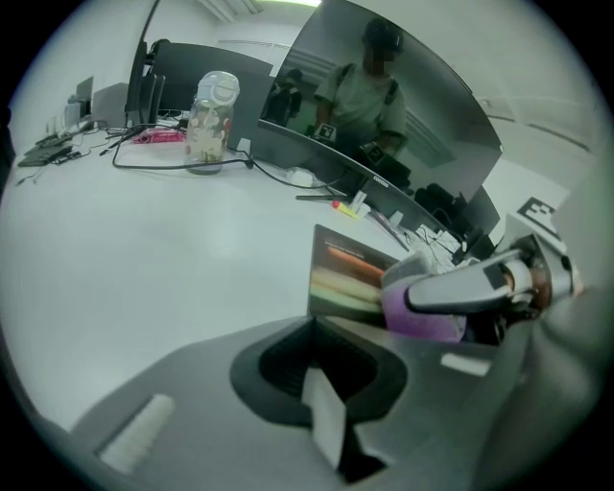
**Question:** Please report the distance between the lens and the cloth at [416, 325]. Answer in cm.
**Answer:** 9.0 centimetres.

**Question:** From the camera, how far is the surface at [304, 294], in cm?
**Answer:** 13.3 centimetres.

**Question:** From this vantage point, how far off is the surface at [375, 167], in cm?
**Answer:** 29.6 centimetres.

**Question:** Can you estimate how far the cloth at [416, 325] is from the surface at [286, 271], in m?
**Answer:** 0.126 metres.

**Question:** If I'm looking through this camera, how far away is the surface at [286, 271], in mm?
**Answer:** 145 millimetres.

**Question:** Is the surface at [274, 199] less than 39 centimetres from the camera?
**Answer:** Yes.

